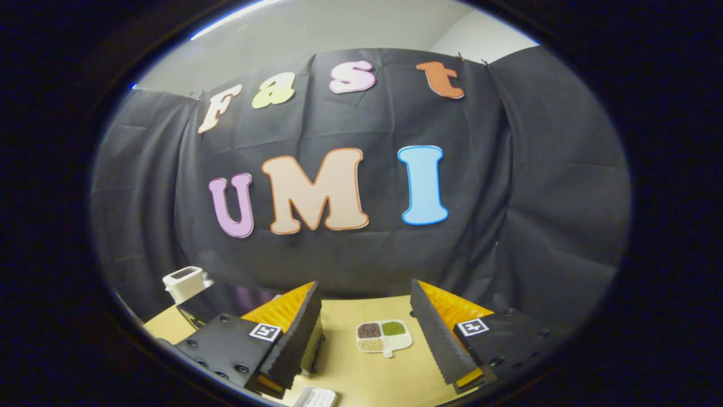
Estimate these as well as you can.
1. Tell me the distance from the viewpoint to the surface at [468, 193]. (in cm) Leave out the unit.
64.0
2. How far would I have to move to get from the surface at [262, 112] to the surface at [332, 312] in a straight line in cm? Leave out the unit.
96.3
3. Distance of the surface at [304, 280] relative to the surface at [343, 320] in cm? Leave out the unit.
26.6
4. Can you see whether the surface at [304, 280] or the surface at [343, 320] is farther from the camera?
surface at [304, 280]
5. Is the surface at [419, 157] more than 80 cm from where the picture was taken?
no
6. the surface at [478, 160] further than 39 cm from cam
yes
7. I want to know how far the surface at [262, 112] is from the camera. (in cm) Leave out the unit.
59.7
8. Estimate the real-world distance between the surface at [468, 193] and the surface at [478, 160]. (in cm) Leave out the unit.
16.6
